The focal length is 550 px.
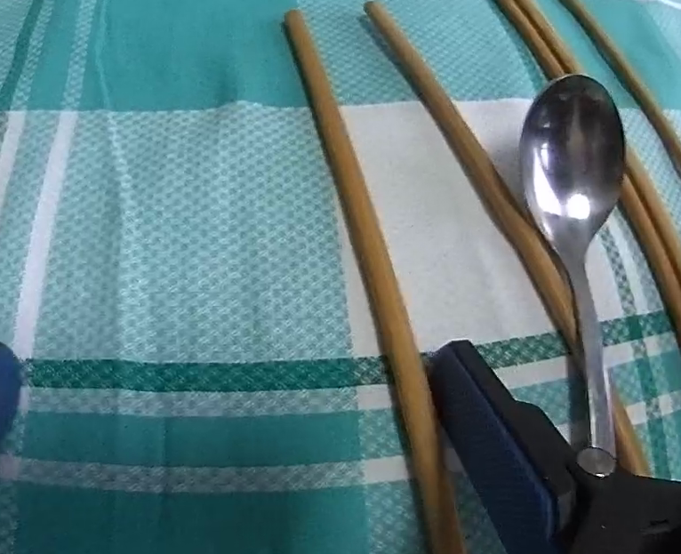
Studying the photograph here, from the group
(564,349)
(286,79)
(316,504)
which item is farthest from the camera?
(286,79)

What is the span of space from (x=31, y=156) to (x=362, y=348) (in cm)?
10.1

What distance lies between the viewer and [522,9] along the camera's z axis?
0.189m

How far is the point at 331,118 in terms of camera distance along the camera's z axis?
0.486ft

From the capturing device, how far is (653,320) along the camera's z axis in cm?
13.8

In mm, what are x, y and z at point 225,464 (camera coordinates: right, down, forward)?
(-22, 39, 107)

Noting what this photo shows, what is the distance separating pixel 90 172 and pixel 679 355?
172 millimetres

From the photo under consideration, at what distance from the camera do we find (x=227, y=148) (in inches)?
5.53

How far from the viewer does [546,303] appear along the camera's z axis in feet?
0.443

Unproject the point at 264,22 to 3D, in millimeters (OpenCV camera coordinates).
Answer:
(-23, -84, 167)

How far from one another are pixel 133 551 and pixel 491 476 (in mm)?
69

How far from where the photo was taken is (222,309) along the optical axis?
0.122m

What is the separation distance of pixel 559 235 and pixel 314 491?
8.6 cm

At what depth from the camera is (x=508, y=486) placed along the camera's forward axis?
84 millimetres

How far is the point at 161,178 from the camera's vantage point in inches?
5.27

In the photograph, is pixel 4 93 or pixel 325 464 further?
pixel 4 93

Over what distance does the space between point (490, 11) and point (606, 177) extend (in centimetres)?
9.3

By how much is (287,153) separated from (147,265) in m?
0.049

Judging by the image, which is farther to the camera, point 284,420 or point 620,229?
point 620,229

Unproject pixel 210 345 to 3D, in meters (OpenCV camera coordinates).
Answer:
(-0.028, 0.015, 0.118)

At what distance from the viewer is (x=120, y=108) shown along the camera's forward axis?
14.3 centimetres

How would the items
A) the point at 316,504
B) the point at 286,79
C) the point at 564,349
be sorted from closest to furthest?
1. the point at 316,504
2. the point at 564,349
3. the point at 286,79
